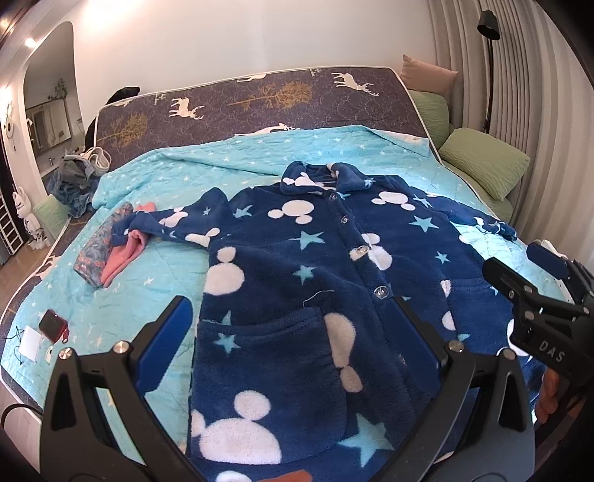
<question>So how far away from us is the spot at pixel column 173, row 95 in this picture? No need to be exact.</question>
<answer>41 inches</answer>
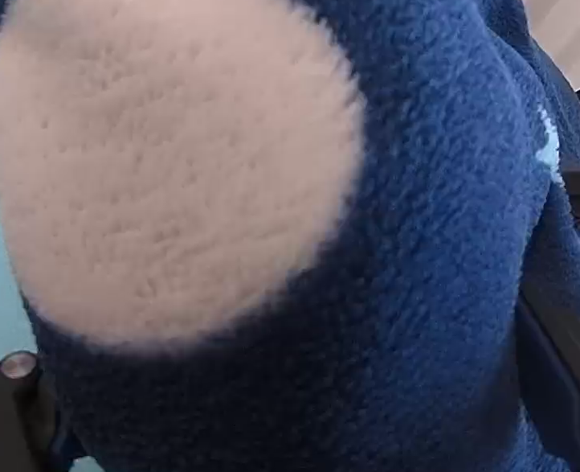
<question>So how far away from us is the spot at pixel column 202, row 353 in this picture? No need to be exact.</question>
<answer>3 inches</answer>
